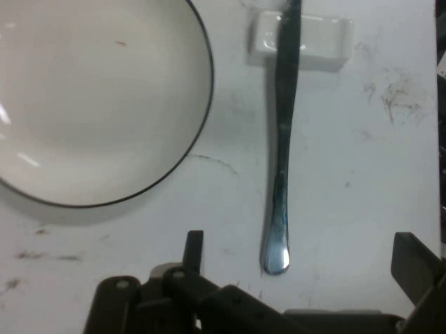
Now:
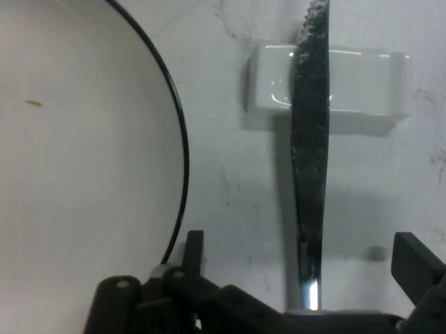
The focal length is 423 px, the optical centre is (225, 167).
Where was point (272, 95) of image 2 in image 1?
[265, 43]
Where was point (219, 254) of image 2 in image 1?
[229, 141]
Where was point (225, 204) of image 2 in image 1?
[233, 111]
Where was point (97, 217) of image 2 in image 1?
[157, 115]
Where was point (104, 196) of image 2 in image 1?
[161, 103]
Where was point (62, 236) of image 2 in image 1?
[137, 125]
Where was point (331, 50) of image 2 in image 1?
[302, 16]
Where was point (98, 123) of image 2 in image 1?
[158, 58]
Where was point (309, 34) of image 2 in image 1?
[289, 6]
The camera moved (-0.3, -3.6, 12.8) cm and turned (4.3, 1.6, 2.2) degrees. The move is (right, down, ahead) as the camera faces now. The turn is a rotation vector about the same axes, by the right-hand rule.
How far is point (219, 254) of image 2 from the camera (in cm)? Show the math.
Same point in image 1: (229, 141)
Lens distortion: small
With the camera's turn undone = (229, 141) rotated by (-4.3, -1.6, -2.2) degrees = (217, 173)
Shift in y = 173 - 254 = -81 px
Pixels from centre = 173 - 167 = 6 px
Depth = (focal length × move down - pixels from centre × move ahead) / shift = (423 × (-3.6) - 6 × 12.8) / (-81) = (-1522.8 - 76.8) / (-81) = -1599.6 / (-81) = 19.7 cm
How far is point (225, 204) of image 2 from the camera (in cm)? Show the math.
Same point in image 1: (233, 111)
Lens distortion: small
With the camera's turn undone = (233, 111) rotated by (-4.3, -1.6, -2.2) degrees = (220, 143)
Shift in y = 143 - 204 = -61 px
Pixels from centre = 143 - 167 = -24 px
Depth = (focal length × move down - pixels from centre × move ahead) / shift = (423 × (-3.6) - (-24) × 12.8) / (-61) = (-1522.8 - (-307.2)) / (-61) = -1215.6 / (-61) = 19.9 cm
